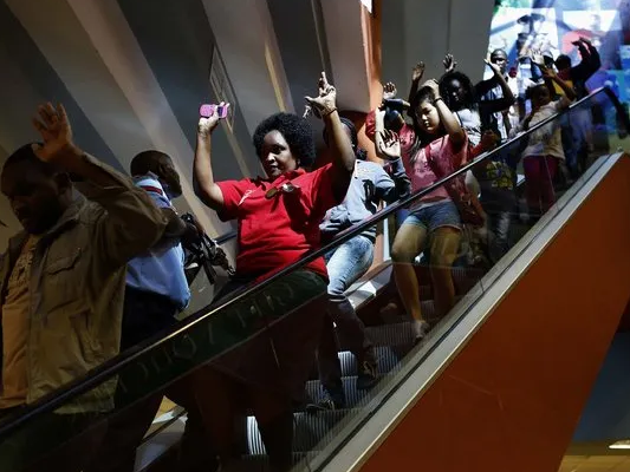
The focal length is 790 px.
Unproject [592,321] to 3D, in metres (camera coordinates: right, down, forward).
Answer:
(1.65, 0.51, 4.68)

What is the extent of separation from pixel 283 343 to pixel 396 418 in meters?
0.50

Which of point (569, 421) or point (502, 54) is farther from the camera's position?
point (502, 54)

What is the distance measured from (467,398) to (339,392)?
710 millimetres

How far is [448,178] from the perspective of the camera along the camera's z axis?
144 inches

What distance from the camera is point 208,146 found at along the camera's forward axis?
321 centimetres

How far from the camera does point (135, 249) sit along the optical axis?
2078 millimetres

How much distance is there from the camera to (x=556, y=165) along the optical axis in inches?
202

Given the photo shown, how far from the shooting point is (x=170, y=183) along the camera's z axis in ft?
11.2

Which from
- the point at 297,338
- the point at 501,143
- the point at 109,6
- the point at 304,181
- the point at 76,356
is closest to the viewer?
the point at 76,356

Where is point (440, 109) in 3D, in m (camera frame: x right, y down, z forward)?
(0.65, -0.66, 4.09)

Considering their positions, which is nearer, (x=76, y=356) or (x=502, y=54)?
(x=76, y=356)

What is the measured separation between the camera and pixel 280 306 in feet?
8.05

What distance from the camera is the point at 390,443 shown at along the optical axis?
8.38ft

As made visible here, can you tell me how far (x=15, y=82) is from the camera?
6.45 meters

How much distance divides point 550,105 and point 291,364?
425cm

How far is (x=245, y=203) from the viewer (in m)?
3.05

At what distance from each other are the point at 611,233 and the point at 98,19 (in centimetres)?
415

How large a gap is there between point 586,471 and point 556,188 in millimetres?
6207

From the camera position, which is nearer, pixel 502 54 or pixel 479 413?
pixel 479 413

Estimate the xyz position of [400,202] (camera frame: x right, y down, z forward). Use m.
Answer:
(0.36, -0.14, 3.36)

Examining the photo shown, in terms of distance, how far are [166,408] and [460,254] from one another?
5.88ft

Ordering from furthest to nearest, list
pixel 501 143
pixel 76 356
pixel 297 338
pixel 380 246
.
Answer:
pixel 501 143
pixel 380 246
pixel 297 338
pixel 76 356
